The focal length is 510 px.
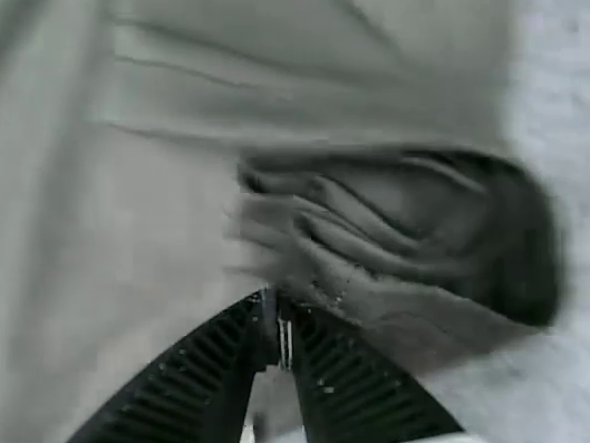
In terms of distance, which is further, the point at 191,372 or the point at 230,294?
the point at 230,294

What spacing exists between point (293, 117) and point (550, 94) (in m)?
0.07

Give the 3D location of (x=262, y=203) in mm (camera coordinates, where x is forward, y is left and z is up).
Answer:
(144, 9, 5)

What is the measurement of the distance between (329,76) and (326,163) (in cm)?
2.4

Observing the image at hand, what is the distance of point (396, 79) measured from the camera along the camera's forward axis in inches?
5.42

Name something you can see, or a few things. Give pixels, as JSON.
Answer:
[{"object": "dark grey cloth shirt", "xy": [177, 128]}]

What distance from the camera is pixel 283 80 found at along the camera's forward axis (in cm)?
14.0

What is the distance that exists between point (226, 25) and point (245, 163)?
0.123ft

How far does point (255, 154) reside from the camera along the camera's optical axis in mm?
142

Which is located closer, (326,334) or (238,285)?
(326,334)

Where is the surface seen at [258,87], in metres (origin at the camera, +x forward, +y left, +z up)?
(0.140, 0.010, 0.037)

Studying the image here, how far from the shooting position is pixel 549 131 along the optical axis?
5.62 inches

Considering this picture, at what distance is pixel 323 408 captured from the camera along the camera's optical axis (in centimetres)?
8.7

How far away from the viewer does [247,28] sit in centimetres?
13.8

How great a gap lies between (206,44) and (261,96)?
21 millimetres

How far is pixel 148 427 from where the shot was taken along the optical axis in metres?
0.08

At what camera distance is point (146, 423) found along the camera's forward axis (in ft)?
0.28
